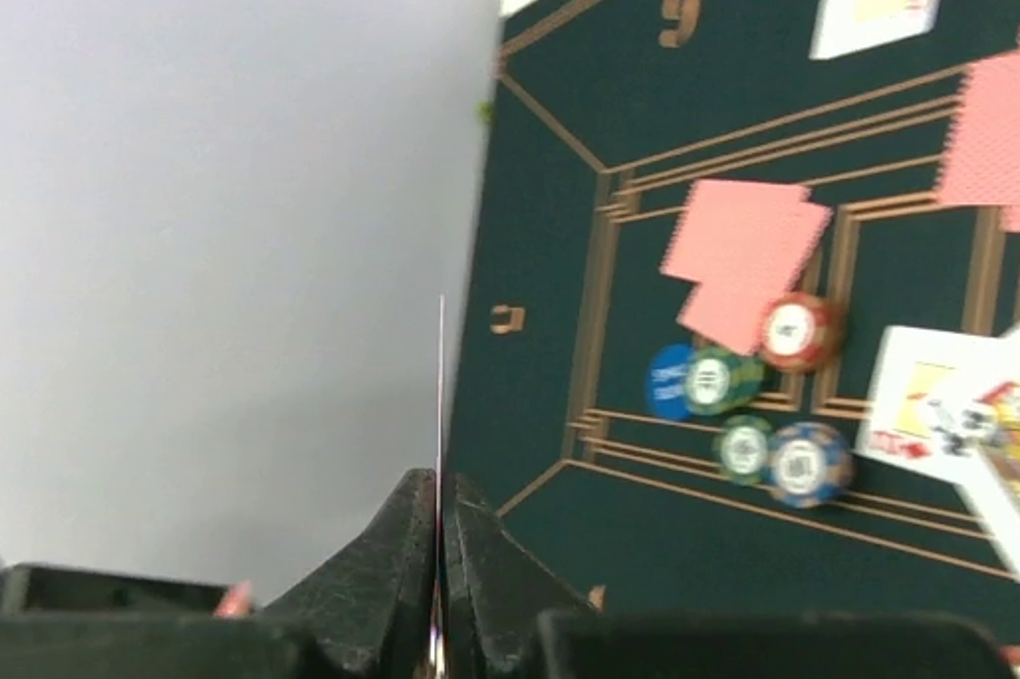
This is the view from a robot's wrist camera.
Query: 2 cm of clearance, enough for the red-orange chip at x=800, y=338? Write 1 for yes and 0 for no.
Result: 0
